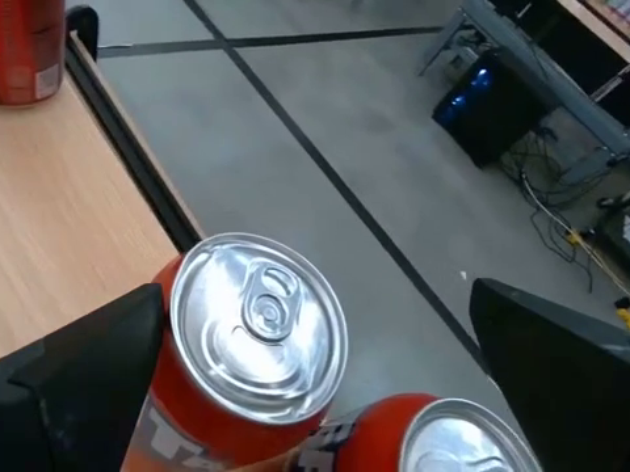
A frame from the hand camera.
1. What's the depth to pixel (253, 67)?
Pixel (253, 67) has a depth from the camera of 205 cm.
2. Can you tell if pixel (567, 300) is closer to the camera than pixel (424, 369)? (Y/N)
N
3. Which is farther out, pixel (530, 314) or pixel (553, 278)?
Ranking pixel (530, 314) and pixel (553, 278) by depth, the farther comes out as pixel (553, 278).
4. Estimate the distance between the camera and the orange can at (252, 329).
The camera's distance to the orange can at (252, 329) comes out to 11 cm.
